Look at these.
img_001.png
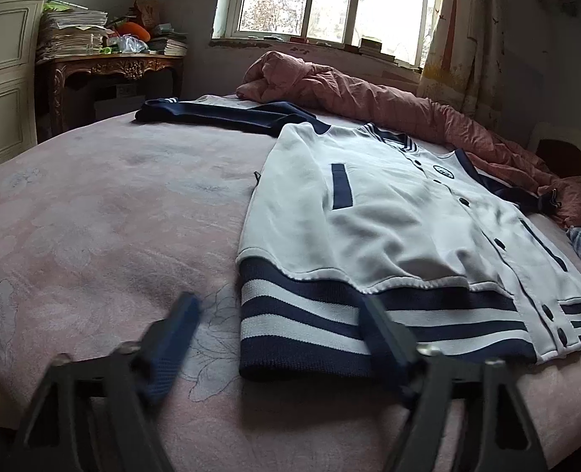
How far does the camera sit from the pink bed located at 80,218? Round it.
About 6 inches
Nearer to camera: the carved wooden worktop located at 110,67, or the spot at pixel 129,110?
The carved wooden worktop located at 110,67
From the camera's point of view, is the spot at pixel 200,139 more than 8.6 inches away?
Yep
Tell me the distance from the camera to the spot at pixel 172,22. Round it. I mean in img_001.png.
About 41 inches
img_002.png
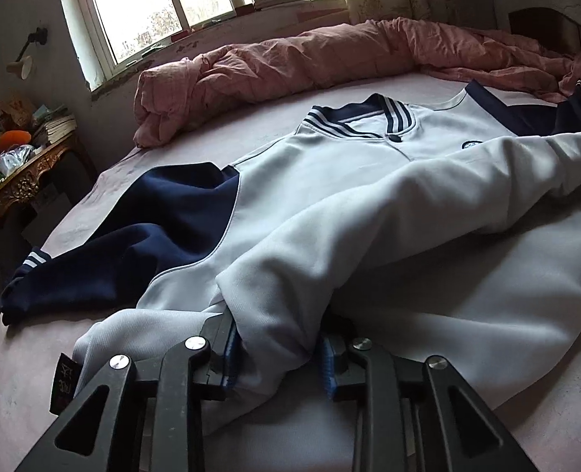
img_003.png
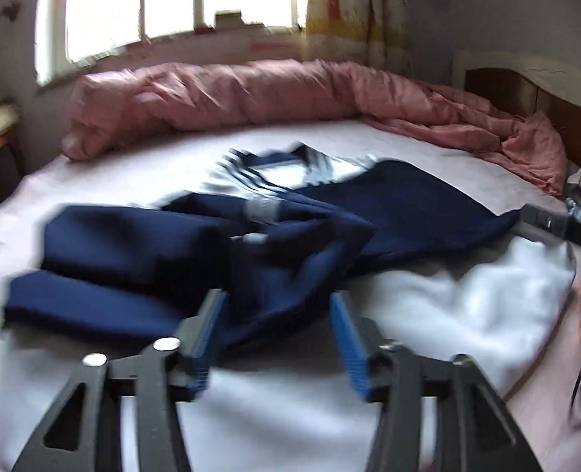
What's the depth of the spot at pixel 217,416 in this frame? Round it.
About 4 inches
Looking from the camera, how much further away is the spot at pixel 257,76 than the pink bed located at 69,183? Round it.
About 10 inches
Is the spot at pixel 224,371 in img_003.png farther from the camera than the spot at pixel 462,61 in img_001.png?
Nope
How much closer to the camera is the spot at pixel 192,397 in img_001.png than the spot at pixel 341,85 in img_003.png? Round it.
26 inches
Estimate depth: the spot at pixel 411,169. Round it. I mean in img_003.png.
About 15 inches
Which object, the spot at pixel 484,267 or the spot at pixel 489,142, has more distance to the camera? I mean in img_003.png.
The spot at pixel 489,142
